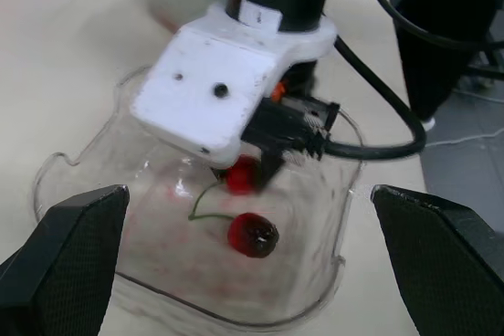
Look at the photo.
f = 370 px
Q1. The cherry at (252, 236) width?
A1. Around 0.032 m.

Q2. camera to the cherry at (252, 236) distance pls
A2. Around 0.231 m.

